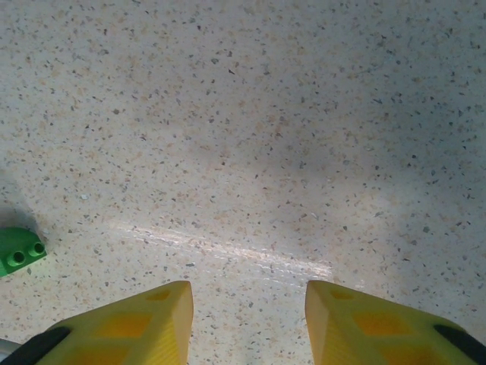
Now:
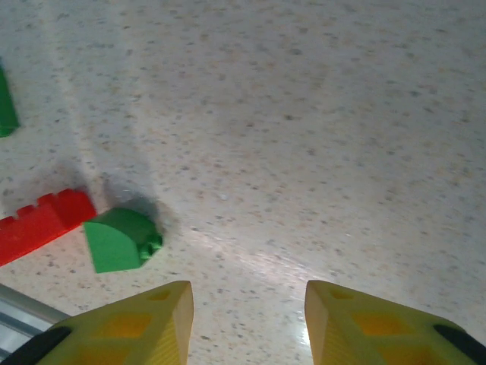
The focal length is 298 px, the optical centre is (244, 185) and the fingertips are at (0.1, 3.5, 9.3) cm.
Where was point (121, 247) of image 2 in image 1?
out of view
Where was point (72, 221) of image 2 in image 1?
out of view
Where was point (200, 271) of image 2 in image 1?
[86, 269]
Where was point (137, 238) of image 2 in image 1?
[7, 250]
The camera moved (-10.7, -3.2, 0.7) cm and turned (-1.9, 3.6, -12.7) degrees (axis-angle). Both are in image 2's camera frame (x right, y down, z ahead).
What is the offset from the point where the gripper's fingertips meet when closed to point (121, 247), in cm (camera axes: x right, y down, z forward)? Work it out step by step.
Match in image 1: out of view, so can't triangulate
Depth by eye ≈ 16.5 cm
Right of the camera = (x - centre x) · depth / focal length = (121 - 244) · 16.5 / 298 = -6.8 cm
Down from the camera = (y - centre y) · depth / focal length = (247 - 185) · 16.5 / 298 = 3.4 cm
Offset = (right, down, depth) - fingertips = (-6.8, 3.4, 16.5) - (0.1, 3.5, 9.3) = (-6.9, -0.1, 7.2) cm
Would closing now pinch that exact spot? no
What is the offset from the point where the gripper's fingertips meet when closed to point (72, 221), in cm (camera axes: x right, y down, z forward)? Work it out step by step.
Match in image 1: out of view, so can't triangulate
Depth by eye ≈ 17.5 cm
Right of the camera = (x - centre x) · depth / focal length = (72 - 244) · 17.5 / 298 = -10.1 cm
Down from the camera = (y - centre y) · depth / focal length = (221 - 185) · 17.5 / 298 = 2.1 cm
Offset = (right, down, depth) - fingertips = (-10.1, 2.1, 17.5) - (0.1, 3.5, 9.3) = (-10.2, -1.4, 8.2) cm
Would closing now pinch that exact spot? no
